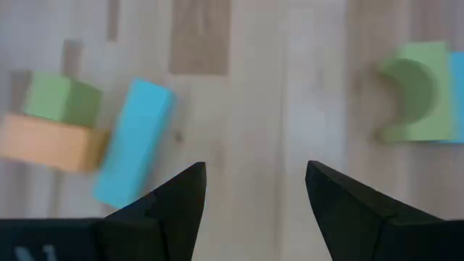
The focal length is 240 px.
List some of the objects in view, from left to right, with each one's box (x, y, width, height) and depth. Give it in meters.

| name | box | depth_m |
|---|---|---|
| orange rectangular block | [0, 114, 109, 58] | 0.153 |
| green cube block | [23, 72, 79, 56] | 0.155 |
| blue rectangular block | [94, 80, 81, 128] | 0.166 |
| green arch block | [379, 42, 78, 99] | 0.145 |

